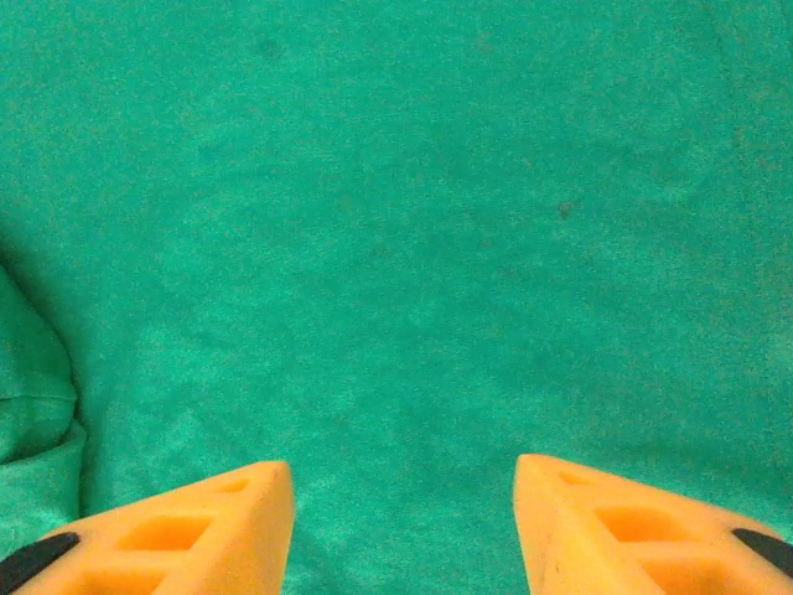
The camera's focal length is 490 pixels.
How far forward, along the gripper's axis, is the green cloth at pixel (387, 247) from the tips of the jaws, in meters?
~0.122m
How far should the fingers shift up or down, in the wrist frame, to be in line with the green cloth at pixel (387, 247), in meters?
0.005m up
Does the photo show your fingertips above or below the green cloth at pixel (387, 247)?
below
